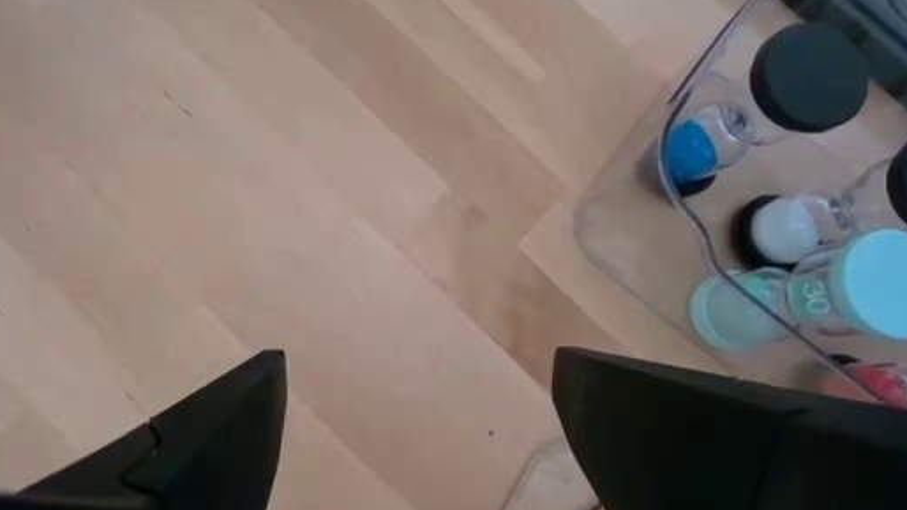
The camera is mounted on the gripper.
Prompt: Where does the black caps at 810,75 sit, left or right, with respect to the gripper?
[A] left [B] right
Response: B

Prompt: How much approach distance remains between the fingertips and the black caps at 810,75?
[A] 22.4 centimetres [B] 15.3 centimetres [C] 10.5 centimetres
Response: B

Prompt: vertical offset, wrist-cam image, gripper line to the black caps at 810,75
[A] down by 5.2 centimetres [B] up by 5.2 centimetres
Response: B

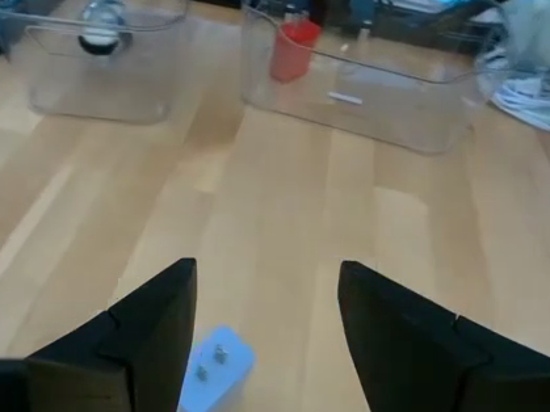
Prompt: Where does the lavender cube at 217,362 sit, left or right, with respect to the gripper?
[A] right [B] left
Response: B

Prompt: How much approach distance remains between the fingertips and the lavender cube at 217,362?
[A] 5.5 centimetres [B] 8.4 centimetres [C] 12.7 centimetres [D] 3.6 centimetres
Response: B

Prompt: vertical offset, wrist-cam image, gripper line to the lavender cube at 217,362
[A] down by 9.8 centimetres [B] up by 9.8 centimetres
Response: A

